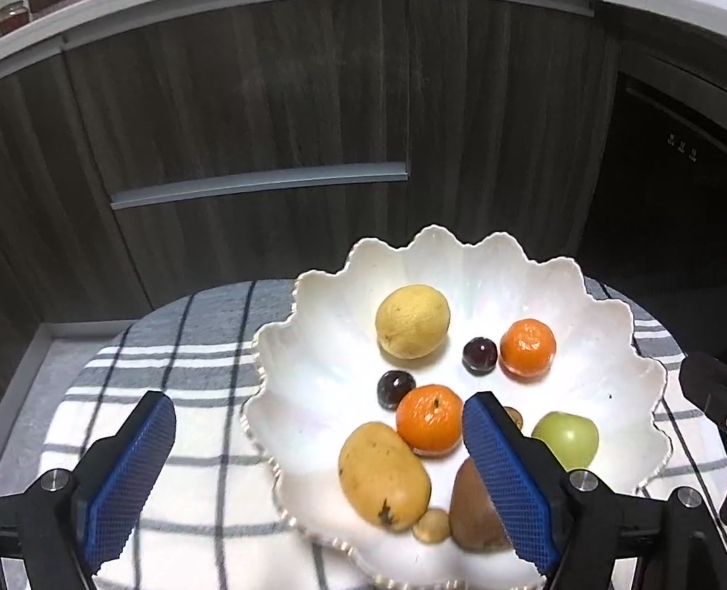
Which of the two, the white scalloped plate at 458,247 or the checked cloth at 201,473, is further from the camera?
The white scalloped plate
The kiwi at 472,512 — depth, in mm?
197 mm
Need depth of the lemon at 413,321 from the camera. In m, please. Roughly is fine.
0.30 m
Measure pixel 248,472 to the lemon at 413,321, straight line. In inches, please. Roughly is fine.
6 in
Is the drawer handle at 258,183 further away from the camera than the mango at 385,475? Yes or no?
Yes
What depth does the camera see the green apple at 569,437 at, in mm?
226 mm
